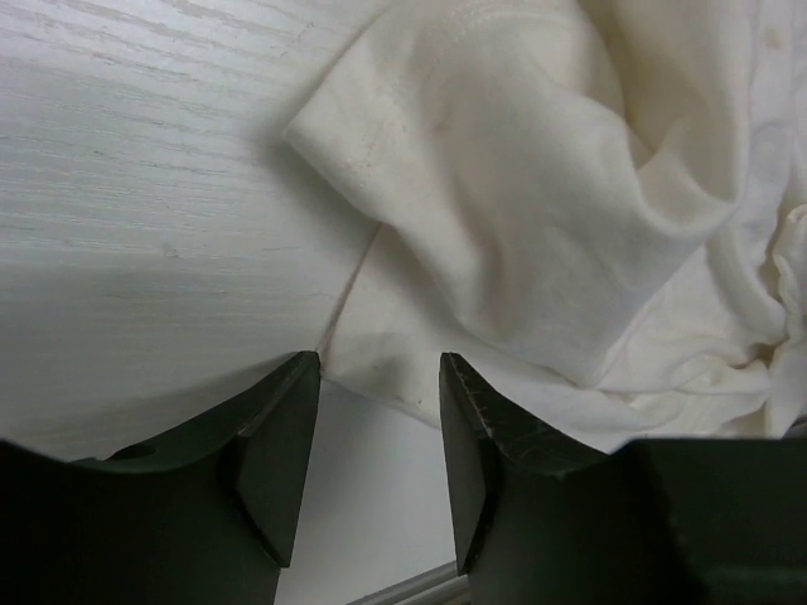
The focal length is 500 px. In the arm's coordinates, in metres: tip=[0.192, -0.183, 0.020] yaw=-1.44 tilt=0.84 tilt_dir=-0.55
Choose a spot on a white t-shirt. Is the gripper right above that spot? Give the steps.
White t-shirt: pixel (555, 202)
Spot straight below the gripper: (358, 353)
Offset right in the image ≈ 0.030 m
Offset up in the image ≈ 0.049 m
Image right, in the arm's axes = (cos(yaw), sin(yaw)) = (cos(-1.44), sin(-1.44)) = (0.130, -0.991)
Image up, in the arm's axes = (-sin(yaw), cos(yaw)) = (0.991, 0.130)
Move = offset right · image right + offset up · image up = 0.030 · (0.130, -0.991) + 0.049 · (0.991, 0.130) = (0.052, -0.023) m
New position = tip + move = (0.192, -0.183) + (0.052, -0.023) = (0.244, -0.206) m
Distance to move = √(0.052² + (-0.023)²) = 0.057 m
Lined up (within 0.02 m)? 0.057 ≥ 0.02, so no
